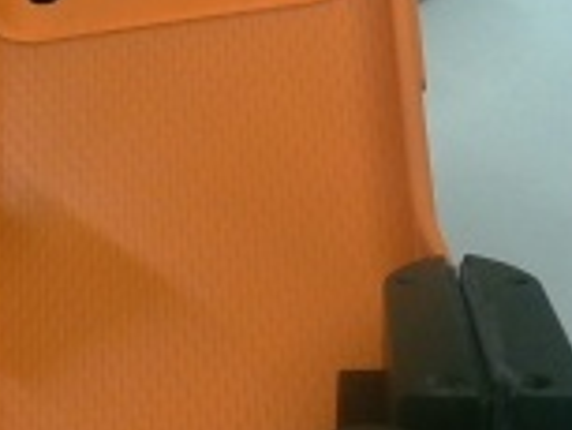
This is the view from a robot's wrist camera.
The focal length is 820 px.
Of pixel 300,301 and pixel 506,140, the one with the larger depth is pixel 506,140.
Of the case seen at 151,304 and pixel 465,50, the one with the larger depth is pixel 465,50.
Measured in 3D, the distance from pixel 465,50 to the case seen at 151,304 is 289 mm.
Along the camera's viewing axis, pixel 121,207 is 116 mm out.
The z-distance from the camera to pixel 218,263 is 110 mm.
